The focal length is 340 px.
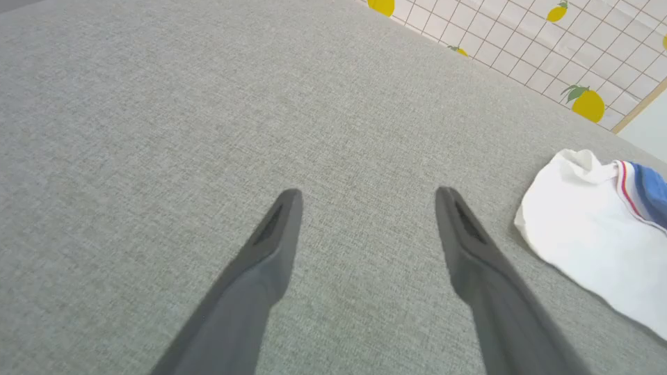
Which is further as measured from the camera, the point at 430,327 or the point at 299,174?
the point at 299,174

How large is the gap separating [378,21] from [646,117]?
0.996 meters

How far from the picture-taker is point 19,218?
0.479 ft

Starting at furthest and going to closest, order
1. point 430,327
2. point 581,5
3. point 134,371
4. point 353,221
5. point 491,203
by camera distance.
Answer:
point 581,5 > point 491,203 > point 353,221 > point 430,327 > point 134,371

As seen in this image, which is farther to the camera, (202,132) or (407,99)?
(407,99)

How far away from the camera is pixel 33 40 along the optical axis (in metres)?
0.216

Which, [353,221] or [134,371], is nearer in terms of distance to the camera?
[134,371]

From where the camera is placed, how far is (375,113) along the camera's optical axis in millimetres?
239

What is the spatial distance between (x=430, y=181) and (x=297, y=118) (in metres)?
0.094

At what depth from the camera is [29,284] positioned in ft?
0.436

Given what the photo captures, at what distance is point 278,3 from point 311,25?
0.156 feet

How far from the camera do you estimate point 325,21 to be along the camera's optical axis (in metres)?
0.320

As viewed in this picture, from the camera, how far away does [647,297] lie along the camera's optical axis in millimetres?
190

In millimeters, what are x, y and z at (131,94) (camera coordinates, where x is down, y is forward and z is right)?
(-55, 202, -118)

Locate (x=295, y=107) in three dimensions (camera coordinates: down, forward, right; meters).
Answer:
(-0.054, 0.225, -0.025)

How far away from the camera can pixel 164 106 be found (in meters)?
0.201

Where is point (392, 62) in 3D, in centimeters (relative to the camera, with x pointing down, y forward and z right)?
(-11.3, 29.8, 5.3)

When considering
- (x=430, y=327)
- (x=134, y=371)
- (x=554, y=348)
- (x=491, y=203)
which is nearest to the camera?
(x=554, y=348)

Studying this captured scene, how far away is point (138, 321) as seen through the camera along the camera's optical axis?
0.440 ft

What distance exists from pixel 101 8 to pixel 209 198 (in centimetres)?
20.2

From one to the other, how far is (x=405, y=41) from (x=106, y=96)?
27.2 centimetres

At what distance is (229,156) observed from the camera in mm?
189

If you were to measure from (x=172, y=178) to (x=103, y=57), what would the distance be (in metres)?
0.111
